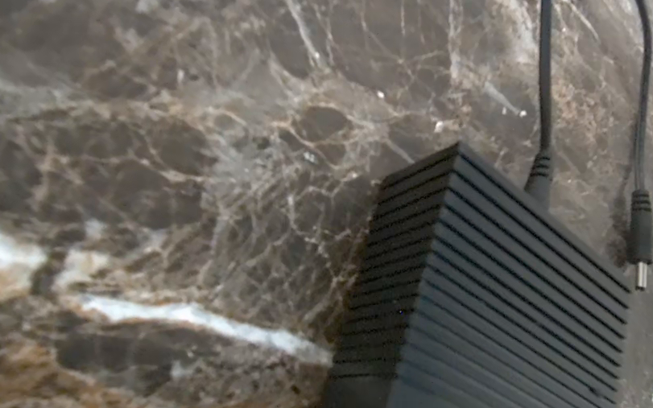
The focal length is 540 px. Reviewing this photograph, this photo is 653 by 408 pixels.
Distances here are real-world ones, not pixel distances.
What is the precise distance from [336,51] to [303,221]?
4.4 centimetres

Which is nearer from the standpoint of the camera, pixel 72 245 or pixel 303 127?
pixel 72 245

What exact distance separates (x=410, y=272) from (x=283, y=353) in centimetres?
3.1

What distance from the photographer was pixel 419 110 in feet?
0.49

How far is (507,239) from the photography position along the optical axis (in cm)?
11.5

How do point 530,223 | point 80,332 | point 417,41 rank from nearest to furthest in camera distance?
1. point 80,332
2. point 530,223
3. point 417,41

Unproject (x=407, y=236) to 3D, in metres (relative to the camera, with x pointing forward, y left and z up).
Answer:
(0.113, -0.017, -0.007)

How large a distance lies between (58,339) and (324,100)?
0.08m

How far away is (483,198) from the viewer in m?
0.11

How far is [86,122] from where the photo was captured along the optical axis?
0.10 meters

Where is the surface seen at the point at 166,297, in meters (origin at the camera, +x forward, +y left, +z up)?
(0.103, 0.030, -0.017)

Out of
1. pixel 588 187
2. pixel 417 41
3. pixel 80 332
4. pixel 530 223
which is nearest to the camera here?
pixel 80 332

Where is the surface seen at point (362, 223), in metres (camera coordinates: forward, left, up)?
(0.131, -0.009, -0.005)

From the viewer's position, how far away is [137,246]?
0.10 meters

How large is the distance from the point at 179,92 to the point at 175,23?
14 mm

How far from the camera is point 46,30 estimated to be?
0.345 feet

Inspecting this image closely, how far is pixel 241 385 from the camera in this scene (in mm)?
105

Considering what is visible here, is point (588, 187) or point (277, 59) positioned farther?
point (588, 187)

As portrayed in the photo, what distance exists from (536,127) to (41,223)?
0.15m

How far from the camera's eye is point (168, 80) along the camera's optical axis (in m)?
0.12

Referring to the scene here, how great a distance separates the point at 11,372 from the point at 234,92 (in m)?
0.07

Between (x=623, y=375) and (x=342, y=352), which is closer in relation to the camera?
(x=342, y=352)

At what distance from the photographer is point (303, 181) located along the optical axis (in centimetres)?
12.5
